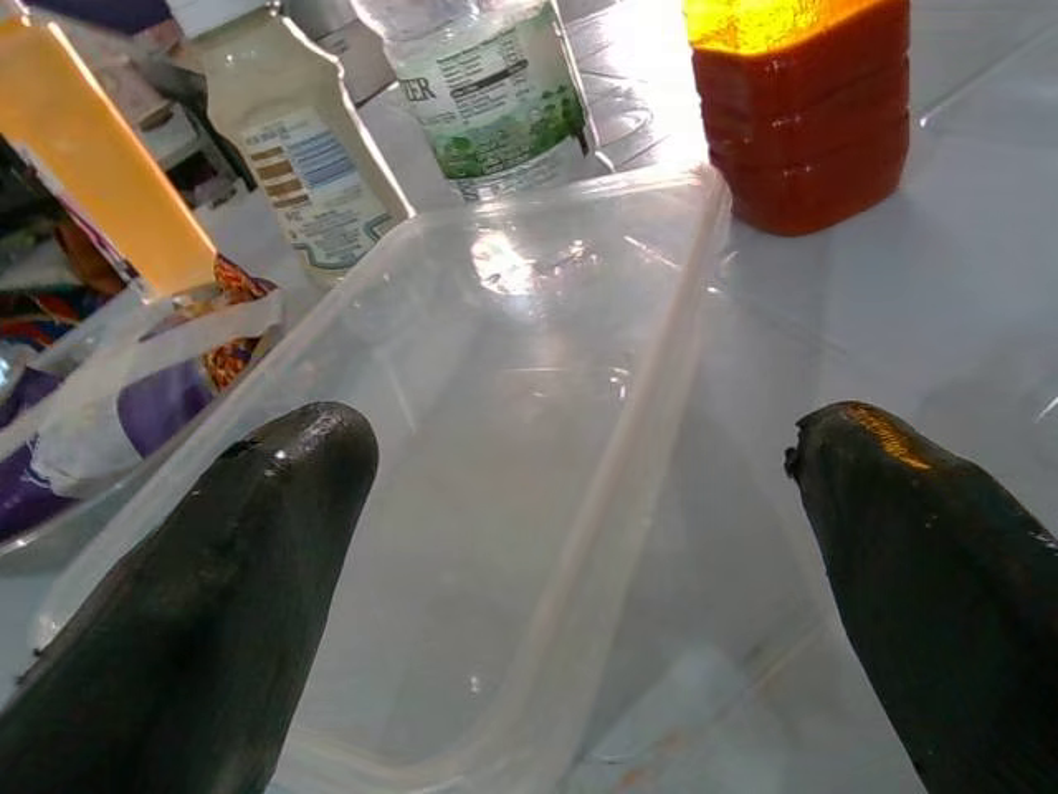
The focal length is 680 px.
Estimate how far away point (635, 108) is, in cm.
37.3
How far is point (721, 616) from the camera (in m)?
0.125
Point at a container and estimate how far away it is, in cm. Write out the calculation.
Location: (802, 81)
Endpoints: (703, 117), (908, 117)
Span in pixels = 908 - 703 = 205 px
Real span ≈ 6.0 cm
Distance from the camera = focal length × real span / span in pixels = 680 × 6.0 / 205 = 19.9 cm
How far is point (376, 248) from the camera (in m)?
0.273
